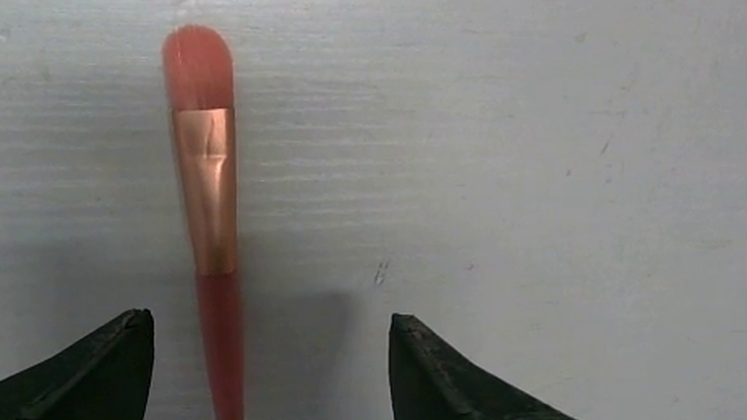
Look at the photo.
How far past the fingertips, in the pointing direction, is the makeup brush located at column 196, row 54? I need it in cm.
=> 4.5cm along the approach axis.
The gripper must shift which way to line up with the makeup brush, left or right?
=> For the makeup brush, it's left.
